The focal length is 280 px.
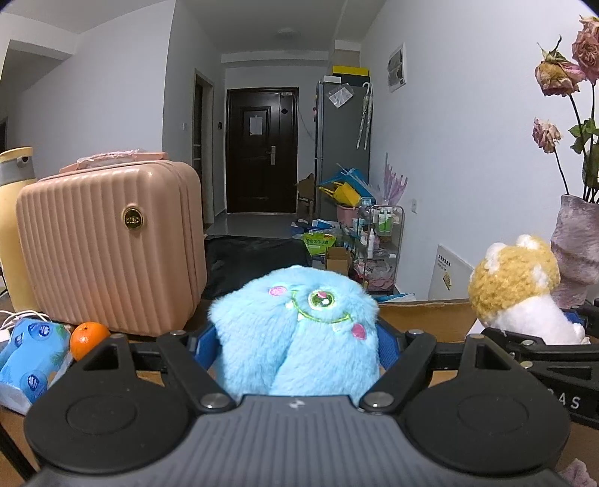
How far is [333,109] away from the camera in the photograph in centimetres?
258.8

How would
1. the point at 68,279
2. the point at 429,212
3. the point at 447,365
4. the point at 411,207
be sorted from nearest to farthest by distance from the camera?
the point at 447,365 → the point at 68,279 → the point at 429,212 → the point at 411,207

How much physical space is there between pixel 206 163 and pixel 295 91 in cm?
189.8

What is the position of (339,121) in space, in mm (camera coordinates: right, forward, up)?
(427, 2634, 1320)

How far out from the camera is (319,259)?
97.82 inches

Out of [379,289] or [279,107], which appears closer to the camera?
[379,289]

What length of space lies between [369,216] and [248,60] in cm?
350.5

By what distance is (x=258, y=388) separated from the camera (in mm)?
104

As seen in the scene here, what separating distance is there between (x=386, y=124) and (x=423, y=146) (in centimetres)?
78.6

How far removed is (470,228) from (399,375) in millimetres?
1249

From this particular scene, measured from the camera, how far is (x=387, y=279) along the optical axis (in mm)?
2020

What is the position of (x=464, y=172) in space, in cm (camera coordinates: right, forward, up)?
(77.1, 110.1, 36.1)

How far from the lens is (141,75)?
77.76 inches

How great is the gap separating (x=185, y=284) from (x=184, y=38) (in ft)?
10.271

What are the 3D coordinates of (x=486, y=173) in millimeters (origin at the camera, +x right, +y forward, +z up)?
(773, 928, 316)

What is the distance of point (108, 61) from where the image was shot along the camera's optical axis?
6.121 feet

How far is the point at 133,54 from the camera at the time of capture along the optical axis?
1.881 metres

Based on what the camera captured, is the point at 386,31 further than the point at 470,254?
Yes

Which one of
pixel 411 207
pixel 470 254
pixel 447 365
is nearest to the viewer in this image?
pixel 447 365

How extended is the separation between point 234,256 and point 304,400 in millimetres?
1148

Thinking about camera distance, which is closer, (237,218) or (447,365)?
(447,365)

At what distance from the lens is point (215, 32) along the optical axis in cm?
276.1

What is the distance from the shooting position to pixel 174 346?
8.8cm
